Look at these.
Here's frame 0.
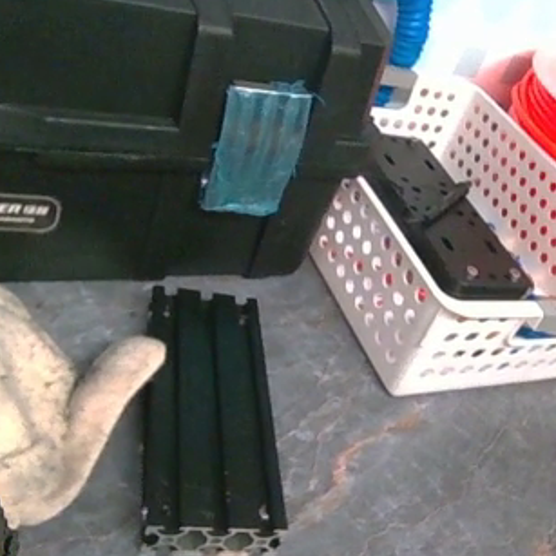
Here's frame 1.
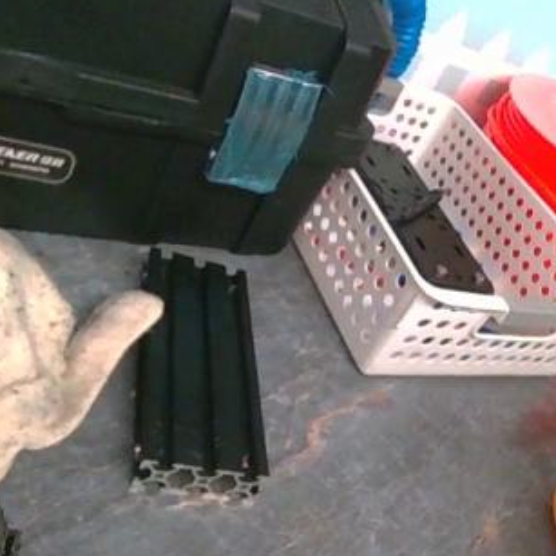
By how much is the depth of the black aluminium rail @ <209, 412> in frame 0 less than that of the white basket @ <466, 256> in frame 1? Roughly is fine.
9in

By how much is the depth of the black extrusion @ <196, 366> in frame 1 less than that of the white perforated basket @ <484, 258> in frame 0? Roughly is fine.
6in

